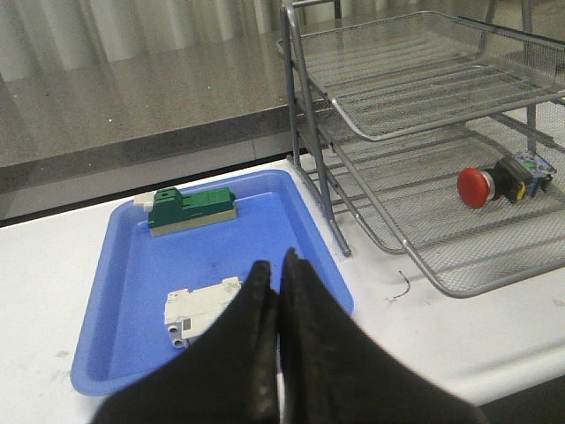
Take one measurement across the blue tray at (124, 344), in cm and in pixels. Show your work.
Physical size: about 26.0 cm
Opposite edges: (86, 308), (317, 231)
Apparent size = sqrt((317 - 86)^2 + (308 - 231)^2) = 243 px
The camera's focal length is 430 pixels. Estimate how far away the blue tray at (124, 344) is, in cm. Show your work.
Distance from the camera = focal length * physical size / apparent size = 430 * 26.0 / 243 = 46.0 cm
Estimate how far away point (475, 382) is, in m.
0.35
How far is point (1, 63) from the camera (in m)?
1.11
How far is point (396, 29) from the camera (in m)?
0.70
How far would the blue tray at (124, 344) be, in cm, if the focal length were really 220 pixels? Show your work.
Distance from the camera = focal length * physical size / apparent size = 220 * 26.0 / 243 = 23.5 cm
